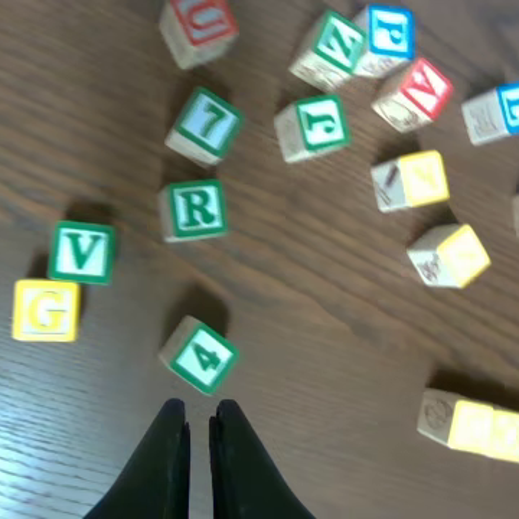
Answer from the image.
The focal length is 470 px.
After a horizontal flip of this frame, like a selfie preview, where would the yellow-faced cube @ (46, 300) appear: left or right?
right

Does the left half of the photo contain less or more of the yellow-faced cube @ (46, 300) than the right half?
more

